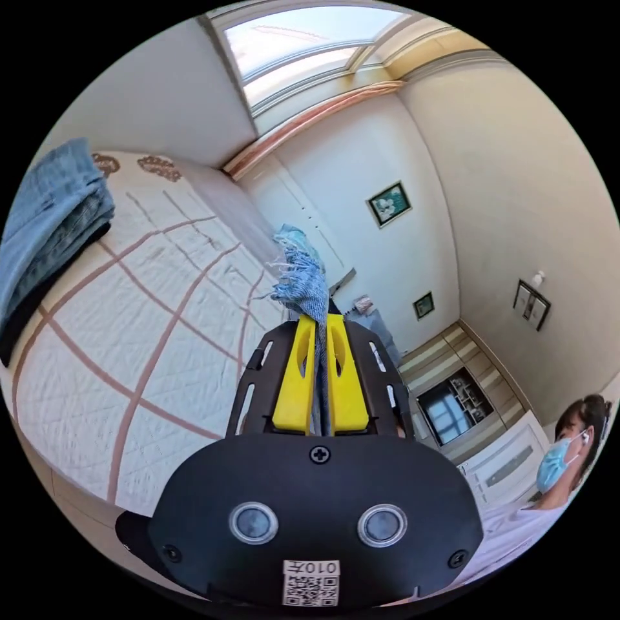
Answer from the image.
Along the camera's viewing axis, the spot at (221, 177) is 118.8 centimetres out.
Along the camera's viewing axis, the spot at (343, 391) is 7.3 centimetres out.
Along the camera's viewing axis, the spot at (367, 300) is 270.3 centimetres out.
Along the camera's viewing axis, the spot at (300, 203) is 188.6 centimetres out.
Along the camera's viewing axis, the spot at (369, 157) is 163.9 centimetres out.
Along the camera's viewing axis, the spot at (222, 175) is 124.7 centimetres out.
